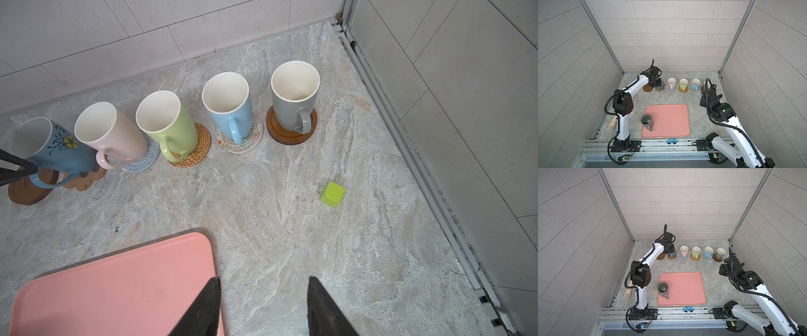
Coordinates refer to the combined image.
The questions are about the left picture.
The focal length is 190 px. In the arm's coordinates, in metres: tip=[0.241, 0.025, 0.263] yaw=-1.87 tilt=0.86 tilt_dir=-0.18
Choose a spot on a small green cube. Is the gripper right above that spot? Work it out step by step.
Small green cube: at (332, 194)
Where the gripper would land: (280, 267)
Gap right in the image: about 0.095 m
Gap up in the image: about 0.111 m
Image right, in the arm's axes = (cos(yaw), sin(yaw)) = (cos(-1.87), sin(-1.87)) = (-0.295, -0.956)
Image up, in the arm's axes = (-sin(yaw), cos(yaw)) = (0.956, -0.295)
Move = gap right * image right + gap up * image up = 0.095 * (-0.295, -0.956) + 0.111 * (0.956, -0.295) = (0.078, -0.124) m
New position = tip + move = (0.241, 0.025) + (0.078, -0.124) = (0.319, -0.099) m
Distance to move = sqrt(0.078^2 + (-0.124)^2) = 0.146 m
Lined up (within 0.02 m)? 0.146 >= 0.02, so no
